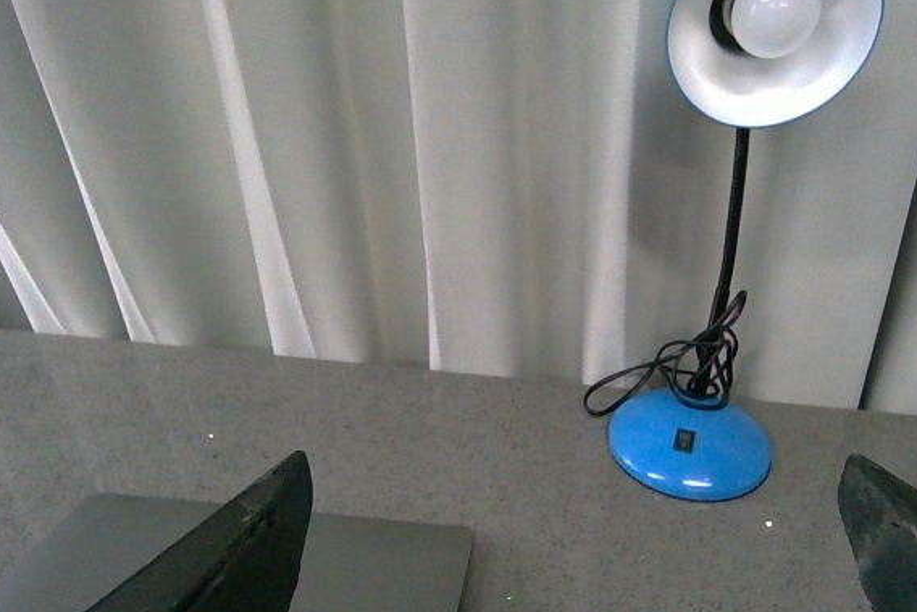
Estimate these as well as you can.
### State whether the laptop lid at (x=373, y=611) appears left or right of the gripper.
left

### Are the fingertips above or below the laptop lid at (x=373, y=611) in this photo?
above

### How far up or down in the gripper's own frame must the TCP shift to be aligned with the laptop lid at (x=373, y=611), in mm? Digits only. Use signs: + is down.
298

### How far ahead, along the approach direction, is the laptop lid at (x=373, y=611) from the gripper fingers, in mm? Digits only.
191

